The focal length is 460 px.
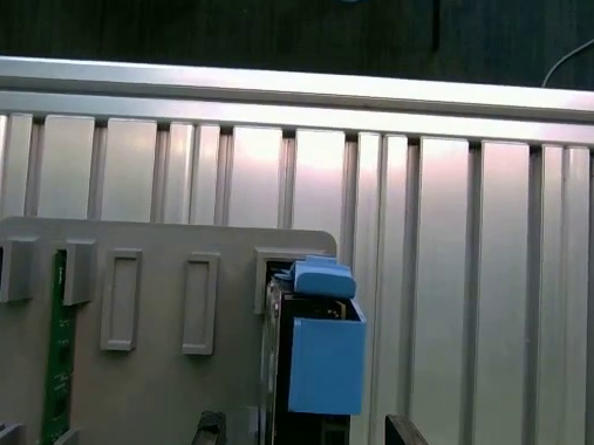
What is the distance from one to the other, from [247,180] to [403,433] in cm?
19.1

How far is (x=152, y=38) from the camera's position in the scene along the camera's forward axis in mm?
1123

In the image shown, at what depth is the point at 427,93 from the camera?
29.7cm

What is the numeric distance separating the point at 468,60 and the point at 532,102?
38.35 inches

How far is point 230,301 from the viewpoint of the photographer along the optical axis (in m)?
0.273

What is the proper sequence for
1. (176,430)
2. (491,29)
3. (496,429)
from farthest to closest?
1. (491,29)
2. (496,429)
3. (176,430)

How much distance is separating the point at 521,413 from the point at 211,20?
43.48 inches

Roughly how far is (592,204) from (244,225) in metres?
0.225

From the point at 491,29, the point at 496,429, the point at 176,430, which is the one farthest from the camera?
the point at 491,29

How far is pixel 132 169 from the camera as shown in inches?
11.10

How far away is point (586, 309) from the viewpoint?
0.967 ft

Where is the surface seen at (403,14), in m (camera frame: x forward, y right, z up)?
(1.169, 0.265, 0.518)

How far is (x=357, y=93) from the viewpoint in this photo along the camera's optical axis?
292 mm

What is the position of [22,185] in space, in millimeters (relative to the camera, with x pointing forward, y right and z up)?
(277, -169, 23)

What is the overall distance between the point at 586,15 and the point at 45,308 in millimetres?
1416

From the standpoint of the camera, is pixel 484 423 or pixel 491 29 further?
pixel 491 29

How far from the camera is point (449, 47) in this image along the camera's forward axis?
1.173 metres

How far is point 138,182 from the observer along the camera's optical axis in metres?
0.281

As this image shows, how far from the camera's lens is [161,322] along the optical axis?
27.0 cm

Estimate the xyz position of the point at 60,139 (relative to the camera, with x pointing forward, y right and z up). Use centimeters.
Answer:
(28.0, -14.6, 5.1)

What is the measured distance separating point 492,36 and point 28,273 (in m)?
1.231
